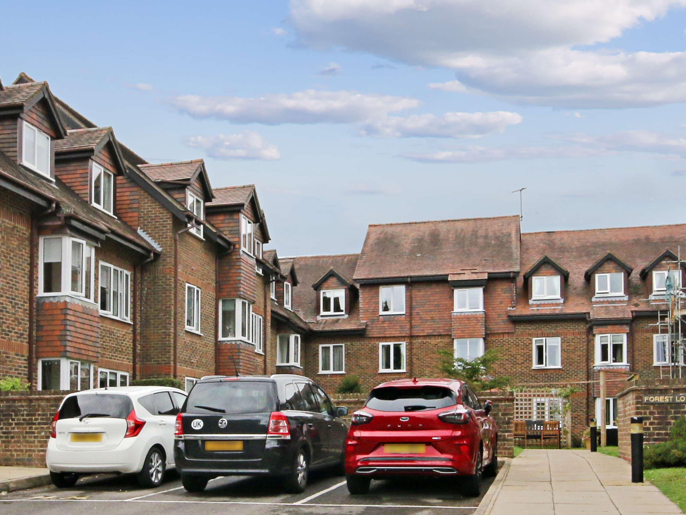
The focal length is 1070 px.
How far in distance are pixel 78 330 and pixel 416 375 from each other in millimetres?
26101

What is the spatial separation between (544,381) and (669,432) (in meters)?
28.5

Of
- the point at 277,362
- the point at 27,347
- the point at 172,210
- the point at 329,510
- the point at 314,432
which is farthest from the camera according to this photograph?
the point at 277,362

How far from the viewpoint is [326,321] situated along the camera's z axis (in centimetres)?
5004

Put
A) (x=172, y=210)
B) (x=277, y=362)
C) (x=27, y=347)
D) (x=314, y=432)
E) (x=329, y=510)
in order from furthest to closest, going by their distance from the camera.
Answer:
(x=277, y=362) > (x=172, y=210) > (x=27, y=347) > (x=314, y=432) > (x=329, y=510)

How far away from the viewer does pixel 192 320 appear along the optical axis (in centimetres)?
3359

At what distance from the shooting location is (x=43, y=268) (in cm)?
2469

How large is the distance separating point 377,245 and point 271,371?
11.0 m

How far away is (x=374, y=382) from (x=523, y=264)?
8.82m

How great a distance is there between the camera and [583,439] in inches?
1430

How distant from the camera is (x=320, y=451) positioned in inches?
659

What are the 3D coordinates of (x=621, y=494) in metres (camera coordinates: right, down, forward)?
(3.63, 3.09, 13.95)

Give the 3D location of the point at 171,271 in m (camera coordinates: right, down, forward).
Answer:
(-5.14, 0.45, 31.99)

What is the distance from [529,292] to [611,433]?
66.1 ft

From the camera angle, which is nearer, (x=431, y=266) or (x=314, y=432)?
(x=314, y=432)

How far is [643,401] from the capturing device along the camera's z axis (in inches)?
752

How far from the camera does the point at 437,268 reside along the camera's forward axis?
1948 inches

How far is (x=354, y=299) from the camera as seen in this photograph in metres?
50.8

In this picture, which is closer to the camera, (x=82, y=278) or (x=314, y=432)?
(x=314, y=432)

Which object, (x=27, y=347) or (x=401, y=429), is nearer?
(x=401, y=429)

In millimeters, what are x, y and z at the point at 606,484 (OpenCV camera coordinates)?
(3798, 3272, 15407)

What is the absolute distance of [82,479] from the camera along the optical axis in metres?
18.6

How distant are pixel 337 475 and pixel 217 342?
1751 cm
